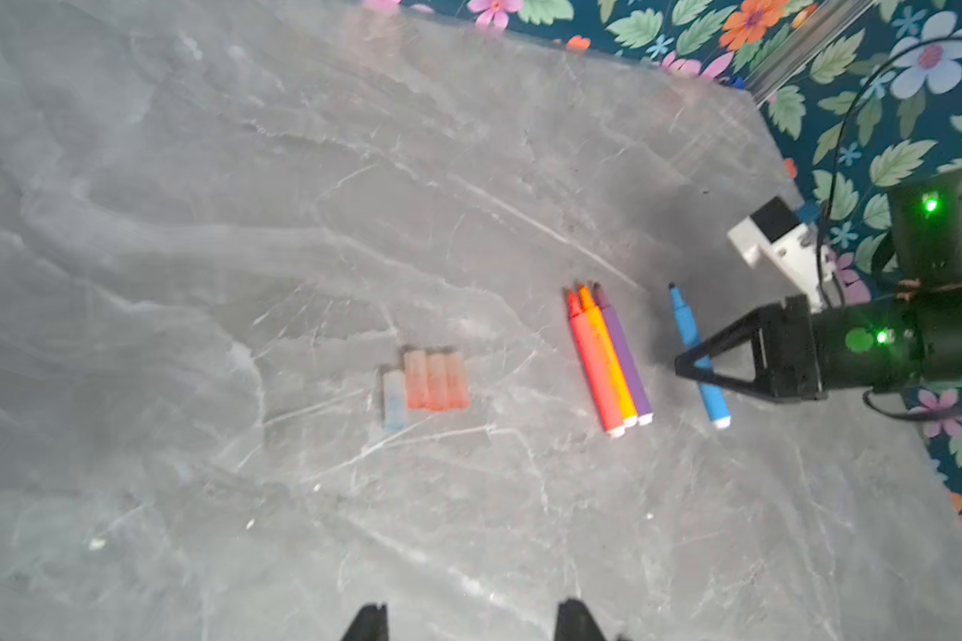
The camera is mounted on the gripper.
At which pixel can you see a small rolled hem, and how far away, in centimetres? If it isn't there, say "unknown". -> unknown
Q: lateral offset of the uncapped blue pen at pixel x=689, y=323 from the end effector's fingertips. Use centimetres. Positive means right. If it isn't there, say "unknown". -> 20.3
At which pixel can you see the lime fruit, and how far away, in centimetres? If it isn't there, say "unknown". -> unknown
